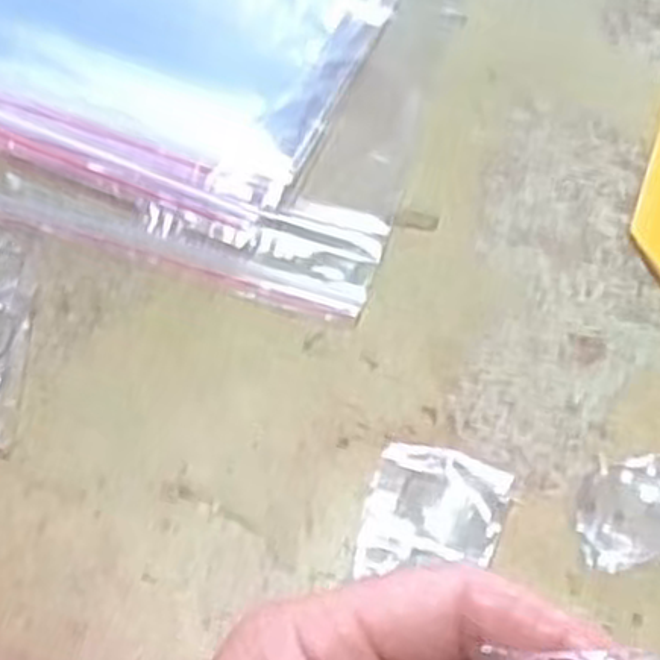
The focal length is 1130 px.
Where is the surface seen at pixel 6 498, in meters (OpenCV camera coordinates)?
(-0.101, 0.052, 0.350)

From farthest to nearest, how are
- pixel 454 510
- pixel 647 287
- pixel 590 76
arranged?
pixel 590 76
pixel 647 287
pixel 454 510

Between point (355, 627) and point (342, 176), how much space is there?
20.3cm

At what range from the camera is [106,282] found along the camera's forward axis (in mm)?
388

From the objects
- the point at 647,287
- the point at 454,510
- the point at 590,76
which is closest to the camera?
the point at 454,510

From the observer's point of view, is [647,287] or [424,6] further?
[424,6]

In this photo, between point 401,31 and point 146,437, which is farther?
point 401,31

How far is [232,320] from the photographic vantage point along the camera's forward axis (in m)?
0.382

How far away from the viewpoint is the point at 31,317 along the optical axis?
0.381m

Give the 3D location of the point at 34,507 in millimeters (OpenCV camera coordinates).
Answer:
(-92, 55, 349)

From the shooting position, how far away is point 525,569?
340 millimetres

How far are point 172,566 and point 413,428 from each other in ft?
0.282

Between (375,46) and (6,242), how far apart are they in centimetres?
16.1

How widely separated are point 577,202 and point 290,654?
0.738 feet

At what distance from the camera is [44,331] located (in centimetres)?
38.0

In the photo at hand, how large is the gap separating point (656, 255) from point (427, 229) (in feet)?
0.254

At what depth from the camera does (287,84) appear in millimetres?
423

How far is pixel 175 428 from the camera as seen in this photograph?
0.361 metres

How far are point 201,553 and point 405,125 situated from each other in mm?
177

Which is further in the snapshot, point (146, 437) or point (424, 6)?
point (424, 6)

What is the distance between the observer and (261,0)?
445mm

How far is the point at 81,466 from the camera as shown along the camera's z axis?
13.99 inches

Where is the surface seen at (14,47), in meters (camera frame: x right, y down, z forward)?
(-0.125, -0.112, 0.435)
